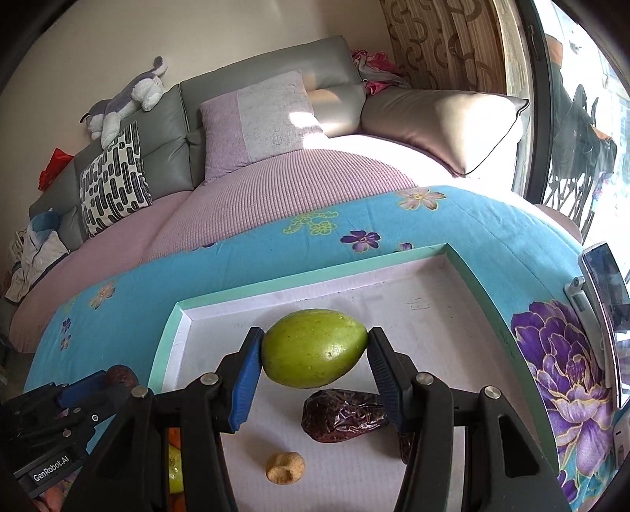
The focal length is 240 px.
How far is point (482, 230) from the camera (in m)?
0.252
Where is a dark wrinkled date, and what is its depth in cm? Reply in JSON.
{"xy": [333, 414], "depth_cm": 12.2}
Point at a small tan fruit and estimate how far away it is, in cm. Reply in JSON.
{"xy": [285, 468], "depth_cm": 10.9}
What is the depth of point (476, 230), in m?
0.257
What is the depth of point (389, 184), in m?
0.426
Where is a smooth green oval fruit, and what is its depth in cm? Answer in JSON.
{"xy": [311, 347], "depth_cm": 10.0}
